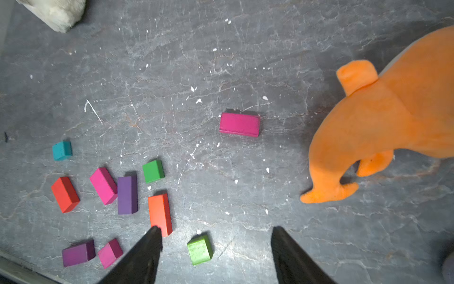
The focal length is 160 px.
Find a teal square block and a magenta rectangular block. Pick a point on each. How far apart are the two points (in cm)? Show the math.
Teal square block: at (62, 149), depth ~ 32.1 cm
Magenta rectangular block: at (240, 124), depth ~ 24.4 cm
Difference across the image ~ 35.1 cm
Depth difference = 32.1 - 24.4 = 7.7 cm
Straight-line distance = sqrt(difference across the image**2 + depth difference**2) = sqrt(35.1**2 + 7.7**2) = 35.9 cm
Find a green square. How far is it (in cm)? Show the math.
Location: (153, 172)
Edges: (143, 173), (162, 169)
Span in the image = sqrt((162 - 143)**2 + (173 - 169)**2) = 19 px
Actual span ~ 3.3 cm
Distance from the camera = focal length * actual span / span in the image = 160 * 3.3 / 19 = 27.8 cm
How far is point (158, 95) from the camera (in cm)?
30.1
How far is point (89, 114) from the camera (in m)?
0.334
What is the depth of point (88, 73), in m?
0.348
